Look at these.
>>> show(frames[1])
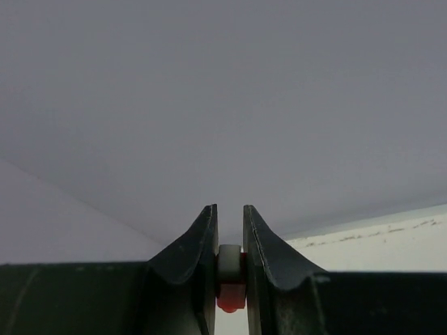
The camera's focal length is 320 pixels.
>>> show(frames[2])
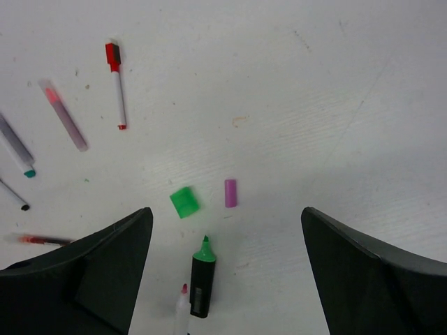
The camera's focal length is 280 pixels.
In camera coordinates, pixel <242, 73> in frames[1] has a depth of 33.3 centimetres.
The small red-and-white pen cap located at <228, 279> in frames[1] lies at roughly 11.1 centimetres from the camera.
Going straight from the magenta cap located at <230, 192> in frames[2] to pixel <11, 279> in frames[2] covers 24.7 centimetres.
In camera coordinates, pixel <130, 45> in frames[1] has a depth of 33.9 centimetres.
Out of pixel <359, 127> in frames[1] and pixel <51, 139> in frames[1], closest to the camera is pixel <359, 127> in frames[1].
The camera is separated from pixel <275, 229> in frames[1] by 61.3 centimetres.
